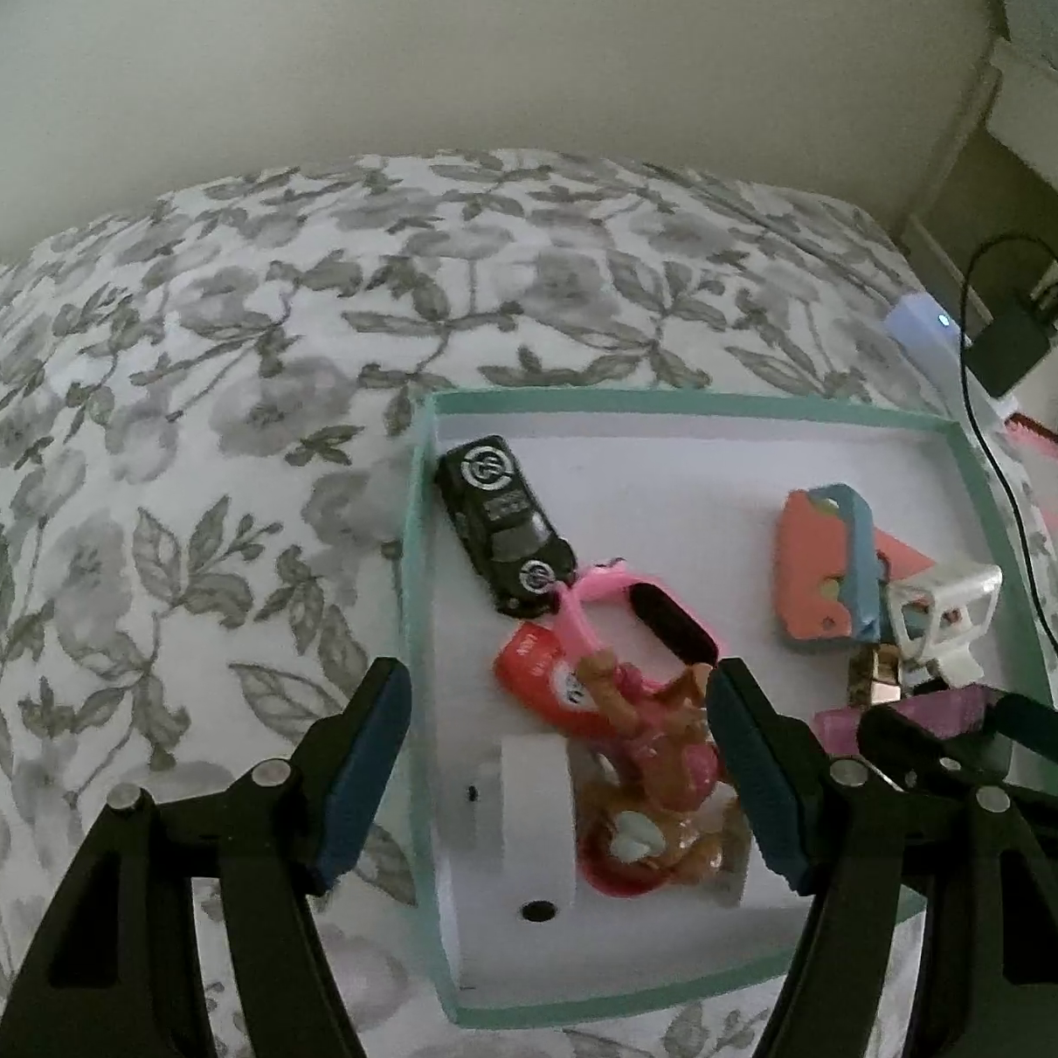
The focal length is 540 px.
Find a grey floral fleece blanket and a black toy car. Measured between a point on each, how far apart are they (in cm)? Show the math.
Grey floral fleece blanket: at (132, 462), depth ≈ 20.8 cm
Black toy car: at (515, 549), depth ≈ 18.4 cm
Difference in the image plane ≈ 20.4 cm
Depth difference = 20.8 - 18.4 = 2.4 cm
Distance = sqrt(difference in the image plane^2 + depth difference^2) = sqrt(20.4^2 + 2.4^2) = 20.5 cm
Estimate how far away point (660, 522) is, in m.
0.22
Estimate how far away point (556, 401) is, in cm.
21.6
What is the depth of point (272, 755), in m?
0.16
